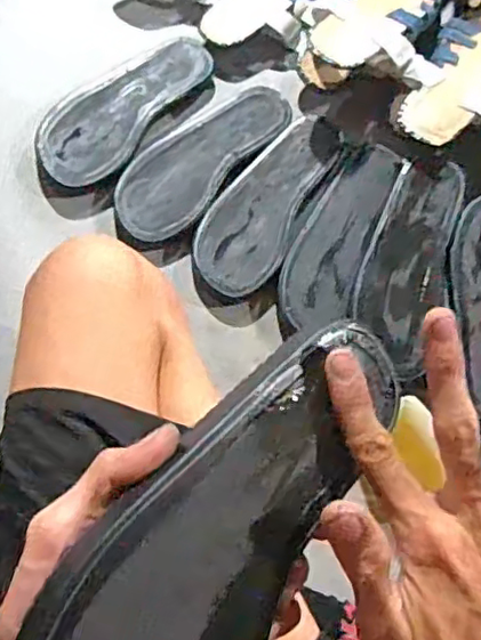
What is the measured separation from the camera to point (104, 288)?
509 millimetres

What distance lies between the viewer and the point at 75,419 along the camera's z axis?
49.2 cm

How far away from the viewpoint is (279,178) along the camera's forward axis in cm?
73.2

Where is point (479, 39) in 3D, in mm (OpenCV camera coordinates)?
(268, -315, 769)

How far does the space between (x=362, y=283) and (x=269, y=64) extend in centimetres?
29.7

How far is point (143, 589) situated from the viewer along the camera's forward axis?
0.913 ft

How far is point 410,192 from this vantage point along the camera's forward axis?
70.4cm

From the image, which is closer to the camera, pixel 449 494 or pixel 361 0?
pixel 449 494

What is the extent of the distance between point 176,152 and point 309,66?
0.18 m

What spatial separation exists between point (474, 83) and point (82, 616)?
667 mm

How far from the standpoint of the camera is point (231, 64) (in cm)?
79.1

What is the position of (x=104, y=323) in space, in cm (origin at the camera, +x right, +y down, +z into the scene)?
(-9.9, 0.2, 50.2)

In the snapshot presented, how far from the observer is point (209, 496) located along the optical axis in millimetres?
295

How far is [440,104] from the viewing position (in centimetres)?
71.8

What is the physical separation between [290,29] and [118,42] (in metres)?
0.20

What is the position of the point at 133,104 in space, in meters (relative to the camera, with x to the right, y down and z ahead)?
(-0.115, -0.232, 0.742)

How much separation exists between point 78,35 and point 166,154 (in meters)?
0.17

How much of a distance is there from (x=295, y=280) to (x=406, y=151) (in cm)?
19.1

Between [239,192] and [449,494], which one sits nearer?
[449,494]

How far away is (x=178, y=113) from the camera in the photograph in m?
0.76
